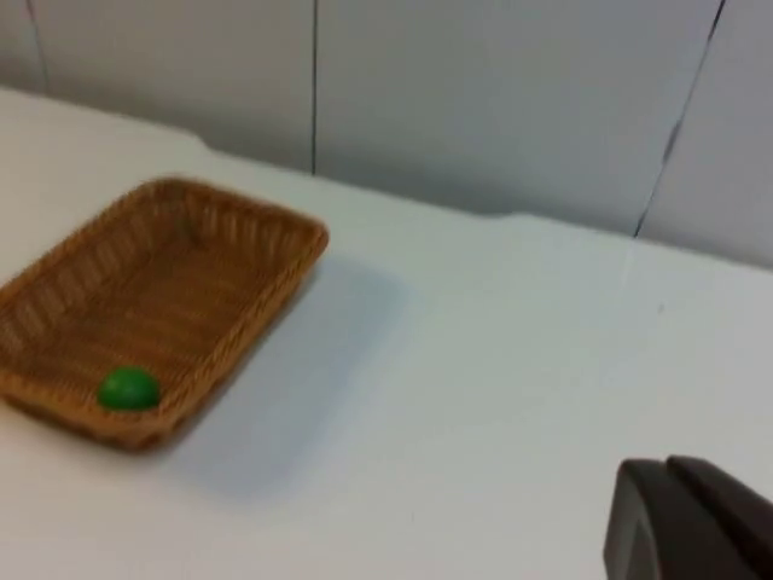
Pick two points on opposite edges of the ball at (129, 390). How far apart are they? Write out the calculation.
True size ≈ 3.4 cm
Edge pixels: (129, 367), (129, 410)
Size in the image = 410 - 367 = 43 px
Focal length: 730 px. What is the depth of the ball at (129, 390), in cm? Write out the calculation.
Distance = focal length * true size / size in the image = 730 * 3.4 / 43 = 57.7 cm
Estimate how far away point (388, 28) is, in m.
0.810
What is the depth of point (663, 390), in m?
0.661
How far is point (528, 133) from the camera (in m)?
0.834
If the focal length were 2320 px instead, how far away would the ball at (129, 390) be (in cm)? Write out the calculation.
Distance = focal length * true size / size in the image = 2320 * 3.4 / 43 = 183.4 cm
